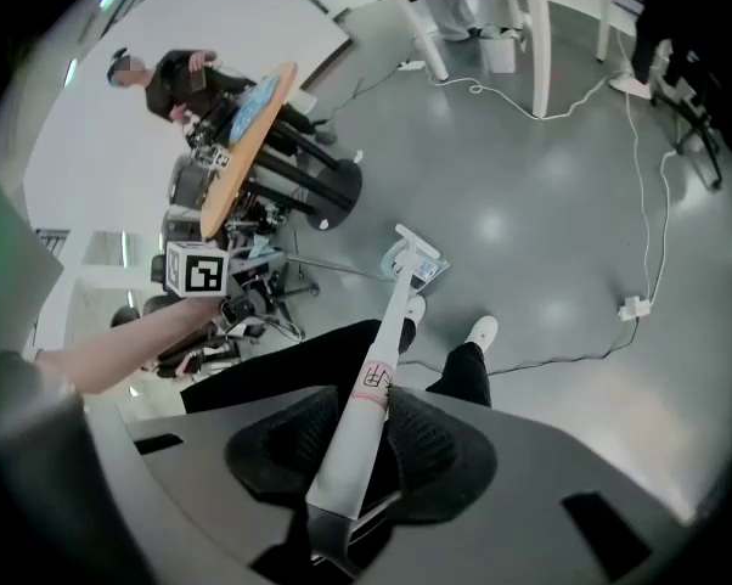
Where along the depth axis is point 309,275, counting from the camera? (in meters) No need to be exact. 1.41 meters
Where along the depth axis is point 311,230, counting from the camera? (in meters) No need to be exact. 1.41 meters
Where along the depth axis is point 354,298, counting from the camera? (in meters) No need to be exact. 1.16 meters
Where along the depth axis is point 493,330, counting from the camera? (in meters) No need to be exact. 0.70 meters
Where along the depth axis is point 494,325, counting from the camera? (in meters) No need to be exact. 0.71 meters
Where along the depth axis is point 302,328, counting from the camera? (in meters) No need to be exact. 1.45 meters
